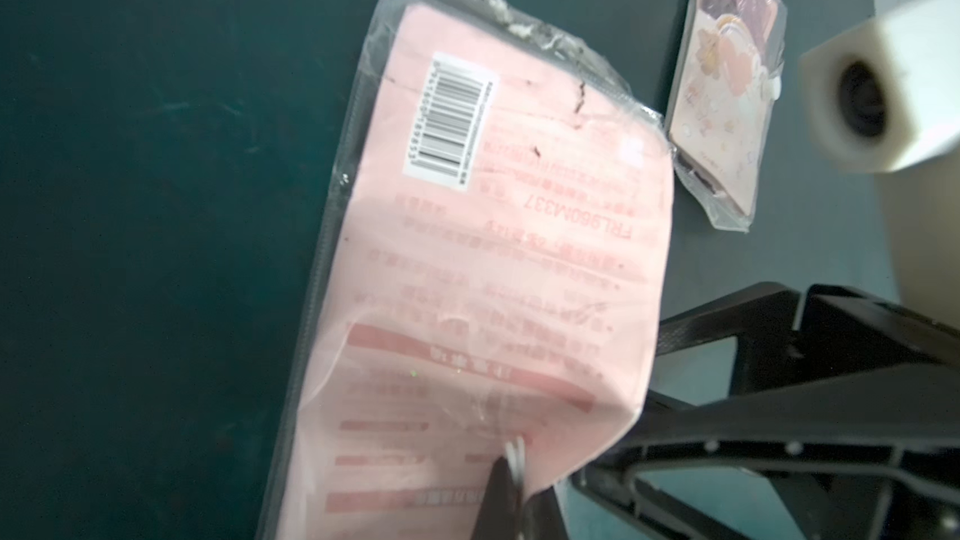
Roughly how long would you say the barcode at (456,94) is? 2.9 cm
